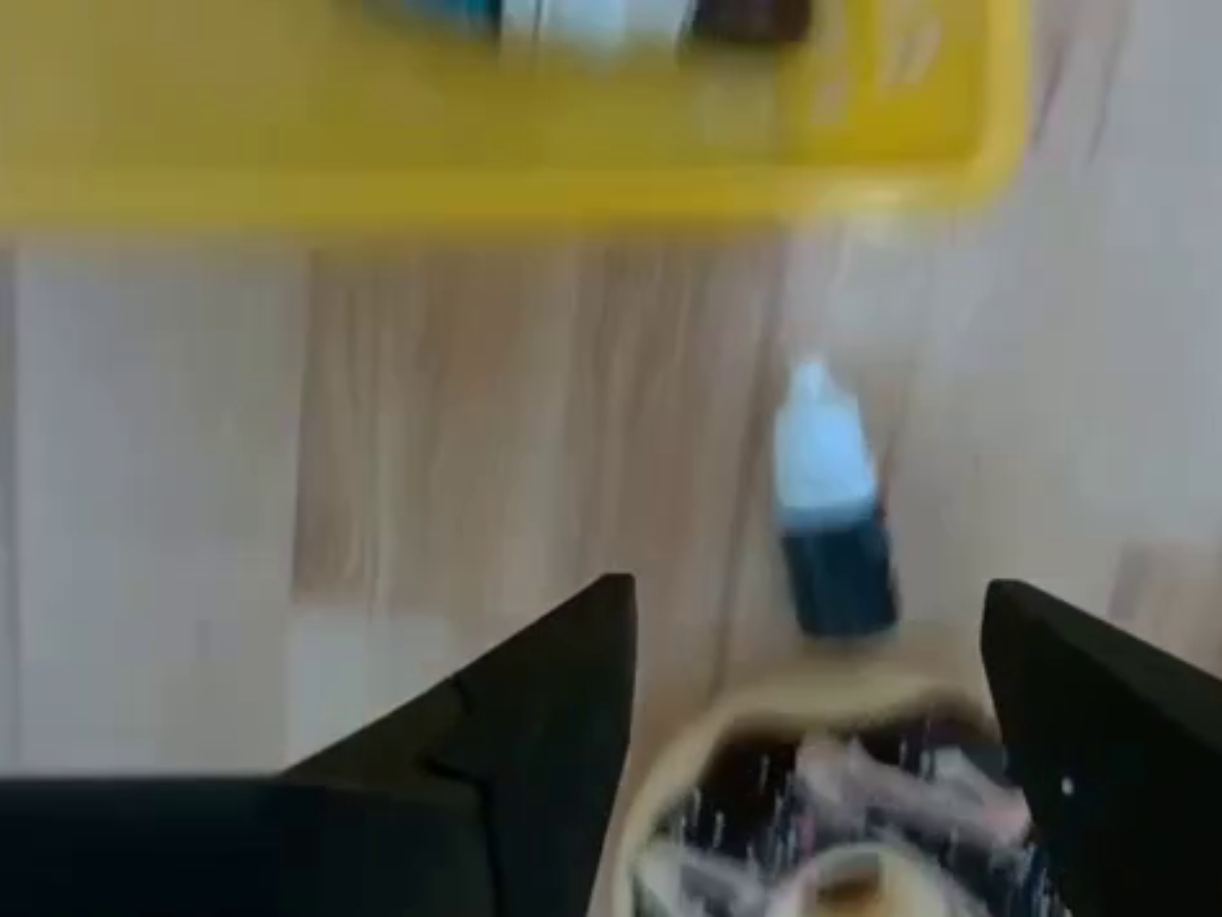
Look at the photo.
Operator: How long is the small dark bottle at <830, 530> please?
Options: 8.3 cm | 5.2 cm
Robot: 5.2 cm
Operator: Quick check: how far is the chocolate-iced doughnut at <812, 833> from the small dark bottle at <830, 530>?
Options: 2.2 cm | 3.4 cm | 7.7 cm | 5.1 cm
Robot: 5.1 cm
Operator: What width must the gripper clear to close on the small dark bottle at <830, 530>?
Options: 3.9 cm | 2.0 cm
Robot: 2.0 cm
